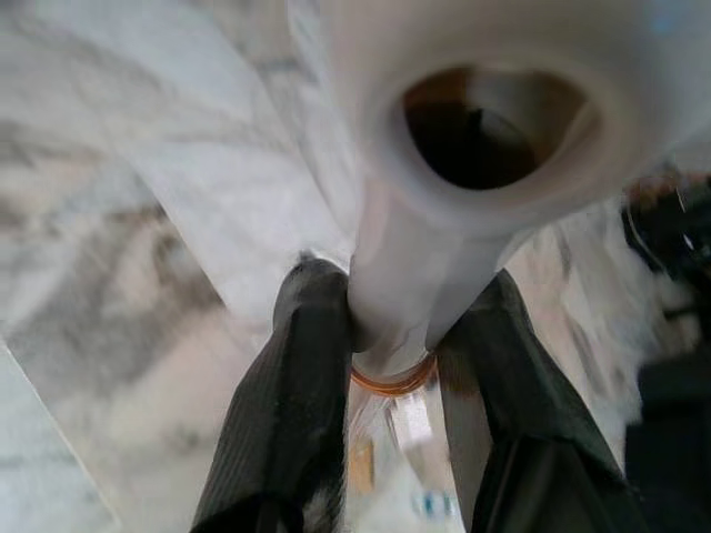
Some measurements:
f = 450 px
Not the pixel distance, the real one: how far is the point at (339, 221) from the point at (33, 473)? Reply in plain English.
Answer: Somewhere around 0.70 m.
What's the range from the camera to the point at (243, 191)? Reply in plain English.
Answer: Around 0.92 m.
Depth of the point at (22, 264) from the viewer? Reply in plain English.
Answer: Estimated at 0.68 m.
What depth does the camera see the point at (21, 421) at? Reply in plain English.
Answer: About 0.62 m from the camera.
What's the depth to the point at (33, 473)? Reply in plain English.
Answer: Depth: 0.60 m.
